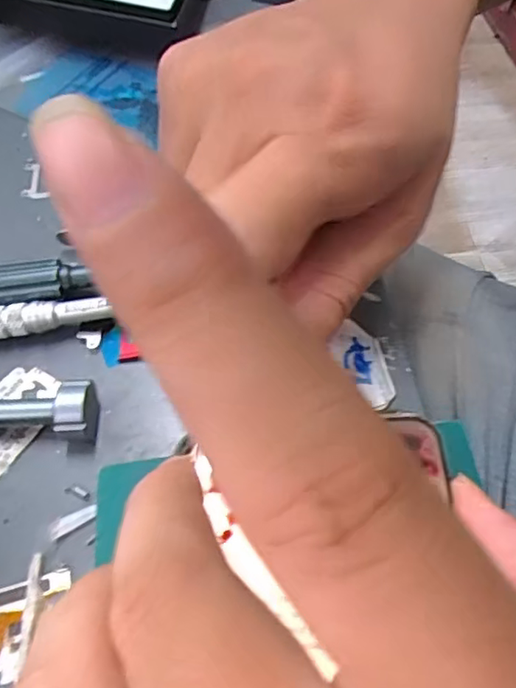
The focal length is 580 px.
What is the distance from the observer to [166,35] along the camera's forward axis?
26.2cm

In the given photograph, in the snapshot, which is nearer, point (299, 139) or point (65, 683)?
point (65, 683)

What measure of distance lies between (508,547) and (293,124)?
0.108 m

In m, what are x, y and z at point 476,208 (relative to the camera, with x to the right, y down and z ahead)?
(0.458, -0.284, 1.153)

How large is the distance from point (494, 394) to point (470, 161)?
3.137ft

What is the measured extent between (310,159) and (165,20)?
0.573ft

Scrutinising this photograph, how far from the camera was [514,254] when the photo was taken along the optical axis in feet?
3.685

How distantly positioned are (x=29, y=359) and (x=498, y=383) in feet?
1.159

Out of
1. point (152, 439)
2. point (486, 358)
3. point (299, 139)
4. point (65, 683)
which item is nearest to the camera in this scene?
point (65, 683)

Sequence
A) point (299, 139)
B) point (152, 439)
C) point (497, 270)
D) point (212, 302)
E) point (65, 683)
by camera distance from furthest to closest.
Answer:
1. point (497, 270)
2. point (152, 439)
3. point (299, 139)
4. point (65, 683)
5. point (212, 302)

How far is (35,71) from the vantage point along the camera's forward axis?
0.273 meters

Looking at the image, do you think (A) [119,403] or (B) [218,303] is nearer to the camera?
(B) [218,303]

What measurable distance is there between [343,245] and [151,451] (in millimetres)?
88

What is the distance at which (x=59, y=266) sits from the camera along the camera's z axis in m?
0.203

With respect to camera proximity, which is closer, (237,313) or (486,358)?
(237,313)

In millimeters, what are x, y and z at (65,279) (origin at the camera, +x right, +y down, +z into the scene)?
(-67, -23, 205)

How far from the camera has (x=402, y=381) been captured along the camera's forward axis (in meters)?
0.200

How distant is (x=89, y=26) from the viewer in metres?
0.265

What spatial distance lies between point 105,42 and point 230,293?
258 mm

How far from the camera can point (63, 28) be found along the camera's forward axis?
0.268 m

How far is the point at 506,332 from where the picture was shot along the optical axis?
0.447 meters

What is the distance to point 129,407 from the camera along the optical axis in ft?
0.640

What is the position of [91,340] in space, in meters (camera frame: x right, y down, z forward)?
(-0.057, -0.002, 0.203)
